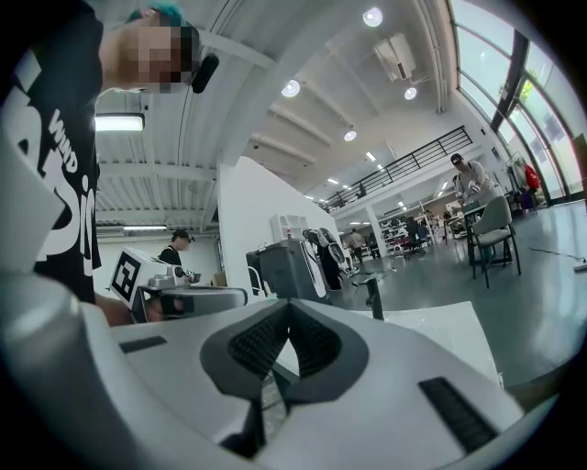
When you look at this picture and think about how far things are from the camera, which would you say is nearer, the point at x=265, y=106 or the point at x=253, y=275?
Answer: the point at x=265, y=106
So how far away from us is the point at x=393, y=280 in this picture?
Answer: roughly 2.20 meters
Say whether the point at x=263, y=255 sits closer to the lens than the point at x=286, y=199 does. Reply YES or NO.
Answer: YES
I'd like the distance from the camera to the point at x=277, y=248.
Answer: roughly 1.58 meters
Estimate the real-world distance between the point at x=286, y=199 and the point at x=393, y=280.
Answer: roughly 3.18 meters
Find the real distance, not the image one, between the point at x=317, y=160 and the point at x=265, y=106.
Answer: roughly 5.80 meters
